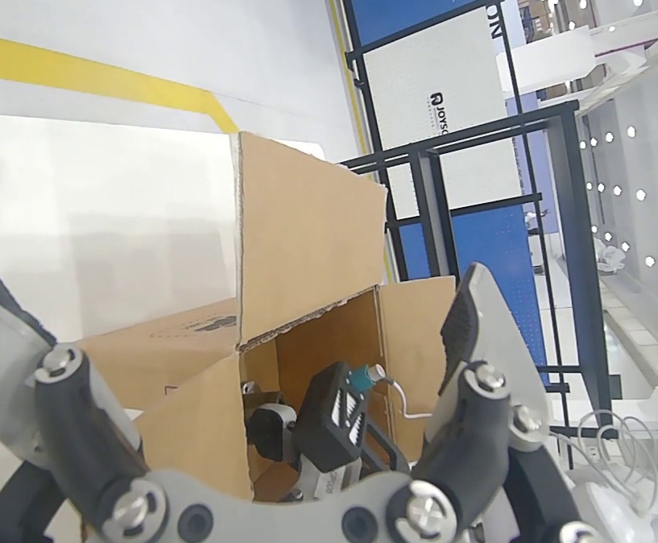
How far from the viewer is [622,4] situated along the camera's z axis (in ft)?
13.466

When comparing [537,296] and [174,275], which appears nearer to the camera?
[174,275]

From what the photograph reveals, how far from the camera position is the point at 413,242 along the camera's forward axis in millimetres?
3109

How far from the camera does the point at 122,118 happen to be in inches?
41.28

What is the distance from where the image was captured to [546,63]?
3930mm

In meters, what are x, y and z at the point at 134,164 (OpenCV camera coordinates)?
(-0.188, -0.104, 0.349)

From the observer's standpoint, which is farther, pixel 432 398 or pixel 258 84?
pixel 258 84

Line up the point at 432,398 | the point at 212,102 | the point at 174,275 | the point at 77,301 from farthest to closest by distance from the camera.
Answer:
the point at 212,102 > the point at 432,398 > the point at 174,275 > the point at 77,301

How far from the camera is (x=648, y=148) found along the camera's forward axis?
14.964 feet

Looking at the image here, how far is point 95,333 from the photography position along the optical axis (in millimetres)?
299

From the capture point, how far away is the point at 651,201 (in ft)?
15.415

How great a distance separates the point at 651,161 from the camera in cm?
456.3

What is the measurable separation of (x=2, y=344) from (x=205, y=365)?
13.7 centimetres

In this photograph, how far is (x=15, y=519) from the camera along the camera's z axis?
2.72 inches

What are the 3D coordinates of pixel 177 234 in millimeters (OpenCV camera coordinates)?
(-162, -40, 397)

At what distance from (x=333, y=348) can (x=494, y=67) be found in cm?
284.7

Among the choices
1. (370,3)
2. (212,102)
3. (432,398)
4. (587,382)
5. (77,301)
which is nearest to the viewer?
(77,301)

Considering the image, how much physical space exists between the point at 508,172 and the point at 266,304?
9.765ft

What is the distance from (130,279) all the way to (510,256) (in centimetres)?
300.0

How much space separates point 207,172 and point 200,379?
33.3 cm

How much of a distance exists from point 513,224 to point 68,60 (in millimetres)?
2834

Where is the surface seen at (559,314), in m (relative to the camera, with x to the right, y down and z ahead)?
(1.652, 0.307, 2.963)

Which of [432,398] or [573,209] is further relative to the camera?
[573,209]
